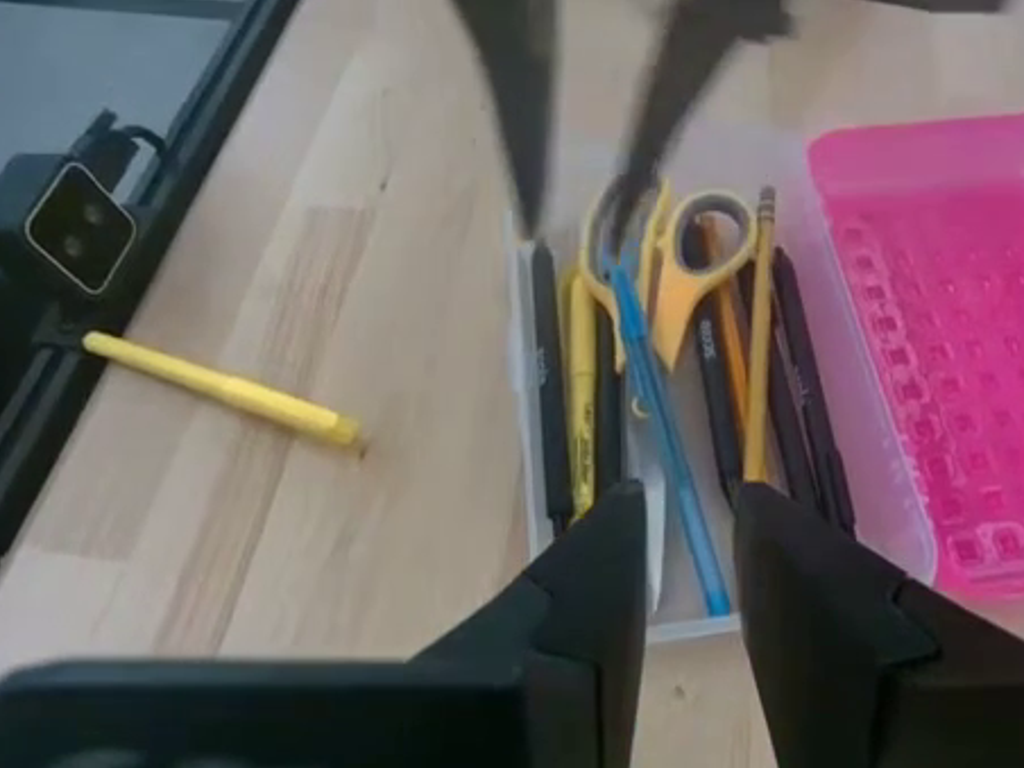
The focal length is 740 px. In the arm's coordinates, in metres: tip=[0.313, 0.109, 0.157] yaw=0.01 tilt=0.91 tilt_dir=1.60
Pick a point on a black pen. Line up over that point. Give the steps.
Black pen: pixel (784, 277)
Where the gripper would land: (658, 707)
Error right in the picture ≈ 0.058 m
Error up in the picture ≈ 0.172 m
Picture right, in the arm's axes = (cos(yaw), sin(yaw)) = (cos(0.01), sin(0.01)) = (1.000, 0.010)
Picture up, in the arm's axes = (-sin(yaw), cos(yaw)) = (-0.010, 1.000)
Move = error right × picture right + error up × picture up = 0.058 × (1.000, 0.010) + 0.172 × (-0.010, 1.000) = (0.056, 0.173) m
New position = tip + move = (0.313, 0.109) + (0.056, 0.173) = (0.369, 0.282) m
Distance to move = √(0.056² + 0.173²) = 0.182 m
Lined up before moving (within 0.02 m)? 0.182 ≥ 0.02, so no
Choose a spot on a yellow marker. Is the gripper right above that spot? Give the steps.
Yellow marker: pixel (225, 388)
Where the gripper would land: (658, 707)
Error right in the picture ≈ -0.173 m
Error up in the picture ≈ 0.116 m
Picture right, in the arm's axes = (cos(yaw), sin(yaw)) = (cos(0.01), sin(0.01)) = (1.000, 0.010)
Picture up, in the arm's axes = (-sin(yaw), cos(yaw)) = (-0.010, 1.000)
Move = error right × picture right + error up × picture up = -0.173 × (1.000, 0.010) + 0.116 × (-0.010, 1.000) = (-0.174, 0.114) m
New position = tip + move = (0.313, 0.109) + (-0.174, 0.114) = (0.139, 0.223) m
Distance to move = √((-0.174)² + 0.114²) = 0.208 m
Lined up (within 0.02 m)? 0.208 ≥ 0.02, so no
